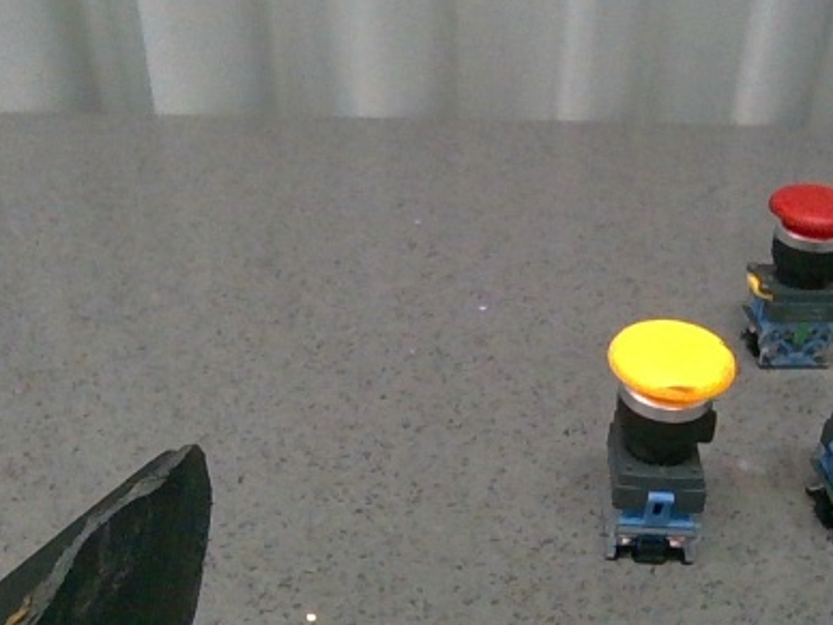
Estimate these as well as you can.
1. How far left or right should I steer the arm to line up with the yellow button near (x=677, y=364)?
right 5.5 centimetres
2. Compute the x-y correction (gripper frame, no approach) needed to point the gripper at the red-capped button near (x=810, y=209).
right 13.5 centimetres and down 8.3 centimetres
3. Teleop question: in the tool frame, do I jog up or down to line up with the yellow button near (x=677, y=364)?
down
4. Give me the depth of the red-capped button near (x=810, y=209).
36.0 centimetres
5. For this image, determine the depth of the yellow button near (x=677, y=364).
26.3 centimetres
